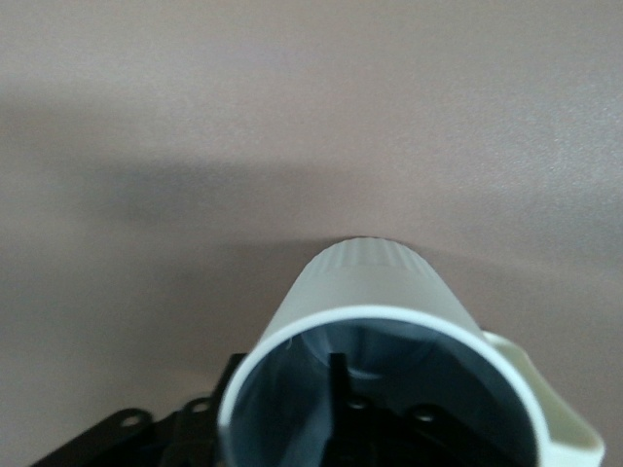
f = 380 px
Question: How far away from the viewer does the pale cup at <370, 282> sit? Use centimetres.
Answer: 11

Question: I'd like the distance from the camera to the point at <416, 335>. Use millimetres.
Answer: 173

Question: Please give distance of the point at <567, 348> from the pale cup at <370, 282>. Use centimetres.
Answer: 13

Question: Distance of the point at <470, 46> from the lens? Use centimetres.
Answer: 17

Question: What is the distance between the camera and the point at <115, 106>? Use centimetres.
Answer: 19

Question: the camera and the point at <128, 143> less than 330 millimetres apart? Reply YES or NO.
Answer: YES

